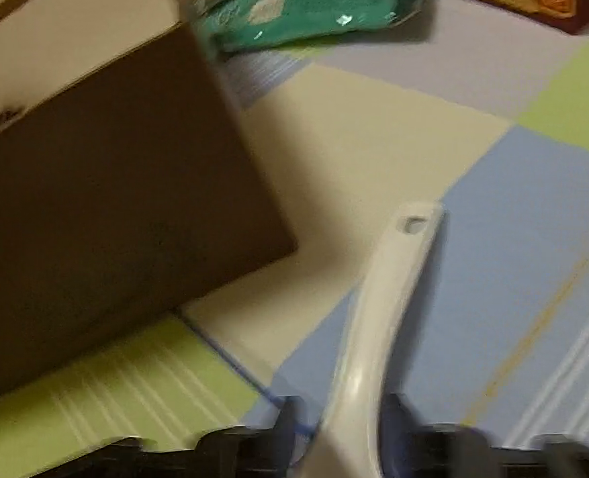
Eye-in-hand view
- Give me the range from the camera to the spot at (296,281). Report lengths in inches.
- The camera is 8.3 inches from the spot at (296,281).
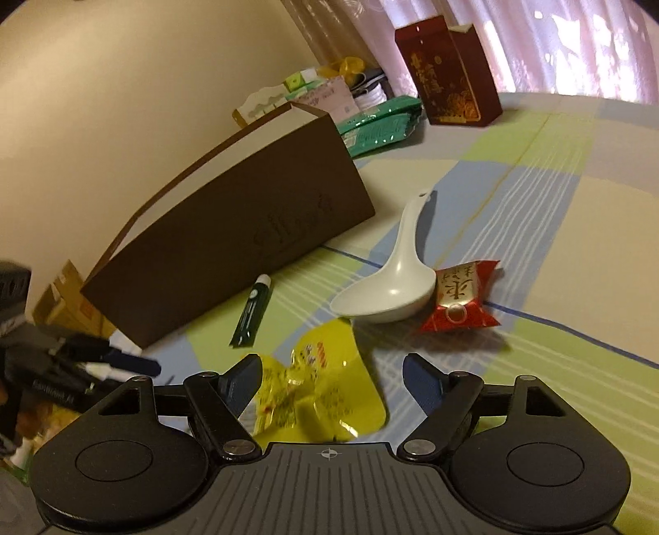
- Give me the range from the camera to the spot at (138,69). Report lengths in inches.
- The camera is 44.6 inches from the spot at (138,69).
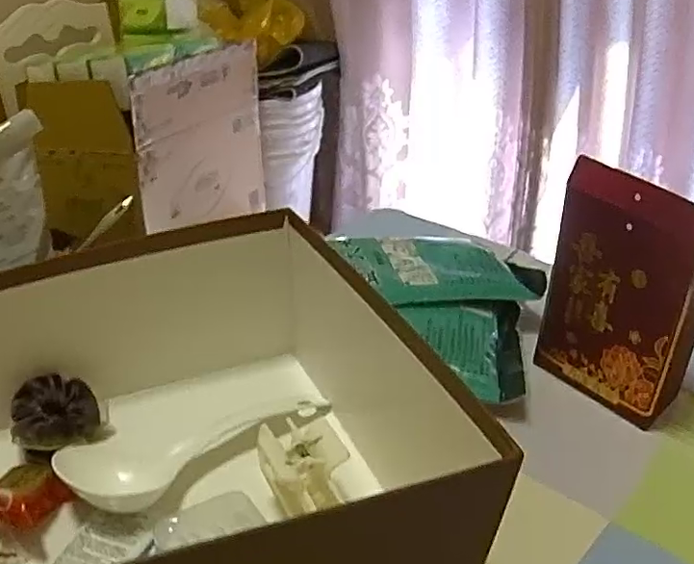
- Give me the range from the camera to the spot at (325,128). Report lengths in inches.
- The camera is 68.9 inches from the spot at (325,128).
